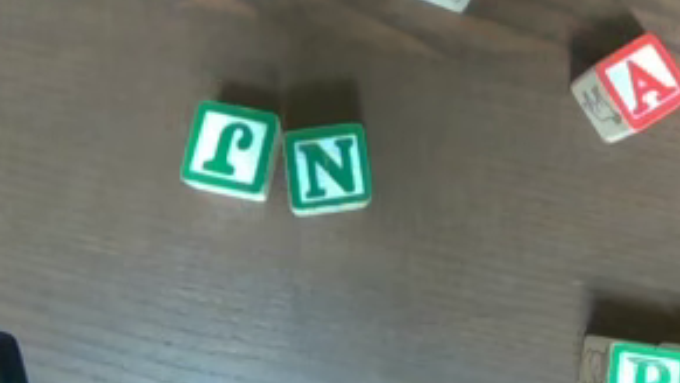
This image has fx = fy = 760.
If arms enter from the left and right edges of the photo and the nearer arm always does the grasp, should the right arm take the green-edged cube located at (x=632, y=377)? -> yes
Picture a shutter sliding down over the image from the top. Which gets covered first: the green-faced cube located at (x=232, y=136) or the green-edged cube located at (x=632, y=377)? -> the green-faced cube
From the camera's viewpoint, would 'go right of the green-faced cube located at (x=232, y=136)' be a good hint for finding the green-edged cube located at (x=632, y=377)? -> yes
